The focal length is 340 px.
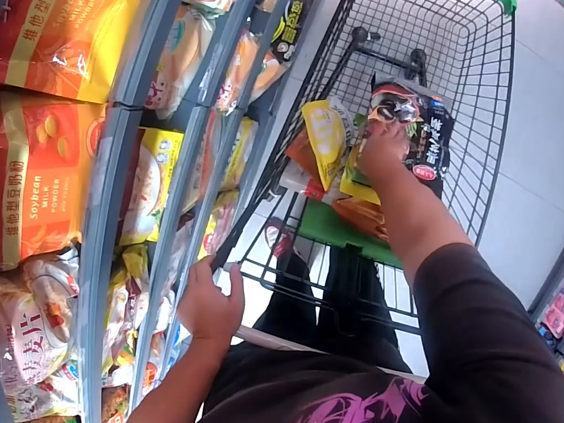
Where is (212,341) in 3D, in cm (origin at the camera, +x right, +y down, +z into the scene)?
(-11.4, 21.6, 53.2)

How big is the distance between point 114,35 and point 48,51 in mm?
82

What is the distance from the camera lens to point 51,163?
1.000 feet

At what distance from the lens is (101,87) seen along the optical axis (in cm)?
34.3

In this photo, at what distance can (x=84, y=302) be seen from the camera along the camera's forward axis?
19.35 inches

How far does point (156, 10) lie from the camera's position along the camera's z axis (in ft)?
1.17

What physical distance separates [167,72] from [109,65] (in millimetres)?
283

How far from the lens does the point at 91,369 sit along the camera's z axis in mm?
571

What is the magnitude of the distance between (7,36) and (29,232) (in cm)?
21.9

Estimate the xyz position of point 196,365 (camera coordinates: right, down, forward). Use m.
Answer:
(-0.135, 0.249, 0.502)

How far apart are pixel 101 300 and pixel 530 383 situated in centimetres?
60.3

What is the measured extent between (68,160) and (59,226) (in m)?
0.08

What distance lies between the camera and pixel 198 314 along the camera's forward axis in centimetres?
54.1

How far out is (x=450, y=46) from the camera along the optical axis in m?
0.79

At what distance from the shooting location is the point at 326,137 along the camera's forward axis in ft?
2.65

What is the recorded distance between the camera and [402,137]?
78.5cm

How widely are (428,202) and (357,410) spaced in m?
0.29

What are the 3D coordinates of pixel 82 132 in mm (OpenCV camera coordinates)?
(-228, -88, 336)
